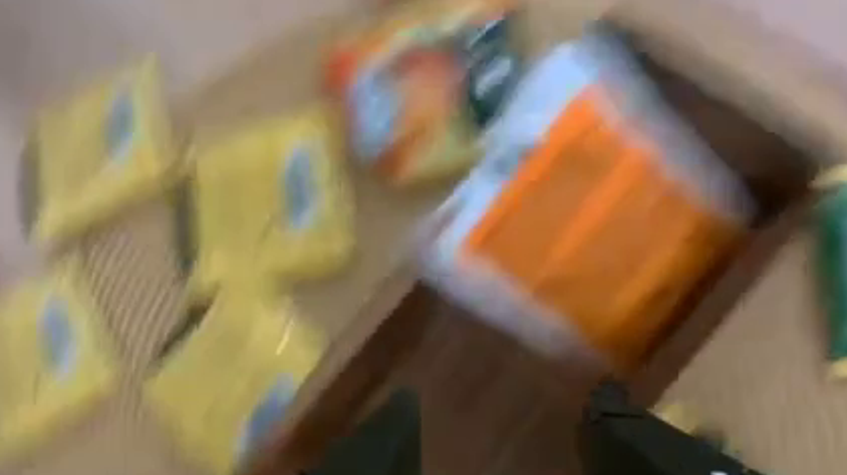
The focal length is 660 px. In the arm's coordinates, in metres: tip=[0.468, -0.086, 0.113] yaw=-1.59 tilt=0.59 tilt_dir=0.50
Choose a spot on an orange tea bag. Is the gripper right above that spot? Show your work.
Orange tea bag: pixel (601, 209)
Spot straight below the gripper: (591, 415)
Offset right in the image ~ 0.009 m
Offset up in the image ~ 0.058 m
Image right, in the arm's axes = (cos(yaw), sin(yaw)) = (cos(-1.59), sin(-1.59)) = (-0.019, -1.000)
Image up, in the arm's axes = (-sin(yaw), cos(yaw)) = (1.000, -0.019)
Move = offset right * image right + offset up * image up = 0.009 * (-0.019, -1.000) + 0.058 * (1.000, -0.019) = (0.058, -0.010) m
New position = tip + move = (0.468, -0.086) + (0.058, -0.010) = (0.526, -0.096) m
Length of the move = sqrt(0.058**2 + (-0.010)**2) = 0.059 m
Lined up (within 0.02 m)? 0.059 >= 0.02, so no
